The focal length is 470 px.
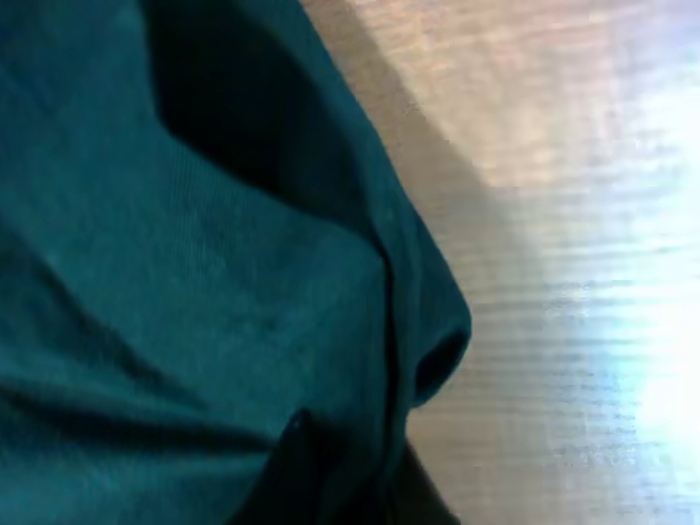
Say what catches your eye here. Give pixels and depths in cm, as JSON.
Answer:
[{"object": "cloth", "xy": [108, 292], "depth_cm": 9.5}]

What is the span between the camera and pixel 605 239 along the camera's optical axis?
82 millimetres

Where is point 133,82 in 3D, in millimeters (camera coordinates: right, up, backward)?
(-37, 31, -81)

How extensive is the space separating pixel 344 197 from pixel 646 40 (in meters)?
0.05

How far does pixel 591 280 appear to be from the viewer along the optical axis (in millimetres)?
84

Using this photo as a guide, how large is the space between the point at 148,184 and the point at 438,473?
0.08 metres

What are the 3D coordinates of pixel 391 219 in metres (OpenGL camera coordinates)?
(0.007, 0.007, -0.082)

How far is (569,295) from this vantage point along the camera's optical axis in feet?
0.28

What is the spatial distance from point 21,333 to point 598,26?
0.407 ft

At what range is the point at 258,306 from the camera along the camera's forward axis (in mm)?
91

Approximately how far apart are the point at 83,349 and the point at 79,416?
18 millimetres

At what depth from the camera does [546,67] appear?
7.4 cm

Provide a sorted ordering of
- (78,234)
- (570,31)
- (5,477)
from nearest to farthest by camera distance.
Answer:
(570,31), (78,234), (5,477)

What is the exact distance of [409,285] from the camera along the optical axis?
3.34 inches

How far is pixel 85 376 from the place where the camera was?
0.337ft

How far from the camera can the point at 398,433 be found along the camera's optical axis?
3.20 inches

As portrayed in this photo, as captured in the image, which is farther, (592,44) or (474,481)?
(474,481)
